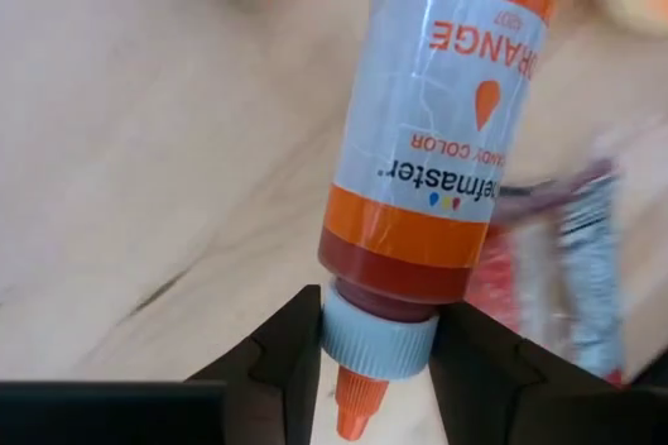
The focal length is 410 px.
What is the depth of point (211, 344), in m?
0.165
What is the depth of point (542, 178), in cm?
17.9
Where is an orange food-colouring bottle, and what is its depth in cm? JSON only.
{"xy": [450, 52], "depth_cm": 7.1}
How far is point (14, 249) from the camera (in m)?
0.137
